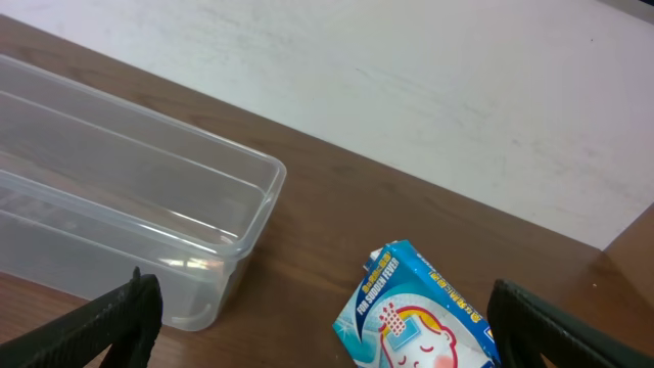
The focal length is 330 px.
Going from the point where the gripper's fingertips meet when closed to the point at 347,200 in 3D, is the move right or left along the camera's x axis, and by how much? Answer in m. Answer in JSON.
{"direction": "right", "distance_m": 0.035}

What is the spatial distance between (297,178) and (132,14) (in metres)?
0.408

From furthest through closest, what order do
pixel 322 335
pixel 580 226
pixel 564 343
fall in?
pixel 580 226, pixel 322 335, pixel 564 343

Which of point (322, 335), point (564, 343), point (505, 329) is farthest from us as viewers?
point (322, 335)

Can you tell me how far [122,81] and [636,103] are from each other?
83.9cm

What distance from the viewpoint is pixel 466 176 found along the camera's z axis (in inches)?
23.43

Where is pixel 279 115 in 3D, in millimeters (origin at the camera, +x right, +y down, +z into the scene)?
(-80, -122, 598)

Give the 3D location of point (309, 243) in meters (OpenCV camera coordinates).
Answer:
(-0.017, 0.070, 0.382)

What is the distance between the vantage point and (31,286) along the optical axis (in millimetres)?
245

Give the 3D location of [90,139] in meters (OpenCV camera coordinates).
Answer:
(-0.216, -0.040, 0.304)

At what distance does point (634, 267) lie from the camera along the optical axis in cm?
55.5

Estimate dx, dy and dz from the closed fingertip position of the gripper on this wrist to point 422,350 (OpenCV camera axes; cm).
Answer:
(6.6, 7.8, 12.7)

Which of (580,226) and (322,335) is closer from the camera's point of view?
(322,335)

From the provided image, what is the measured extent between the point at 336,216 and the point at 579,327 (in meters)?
0.381

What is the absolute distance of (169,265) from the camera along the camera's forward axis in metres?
0.220

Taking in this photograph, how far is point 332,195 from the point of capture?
486 millimetres

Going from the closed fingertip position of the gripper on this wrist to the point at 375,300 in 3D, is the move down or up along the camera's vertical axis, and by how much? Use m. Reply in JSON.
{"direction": "down", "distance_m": 0.056}

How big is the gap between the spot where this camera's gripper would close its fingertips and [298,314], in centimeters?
22.1

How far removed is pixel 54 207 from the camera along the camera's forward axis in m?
0.211

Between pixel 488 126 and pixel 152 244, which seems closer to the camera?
pixel 152 244

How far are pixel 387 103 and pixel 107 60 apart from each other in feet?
1.702

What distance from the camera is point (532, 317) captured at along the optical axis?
76 mm

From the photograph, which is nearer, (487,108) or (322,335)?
(322,335)

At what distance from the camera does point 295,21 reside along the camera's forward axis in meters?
0.520

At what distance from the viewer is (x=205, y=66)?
58.1cm

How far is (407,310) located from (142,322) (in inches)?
7.51

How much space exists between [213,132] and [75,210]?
34.8cm
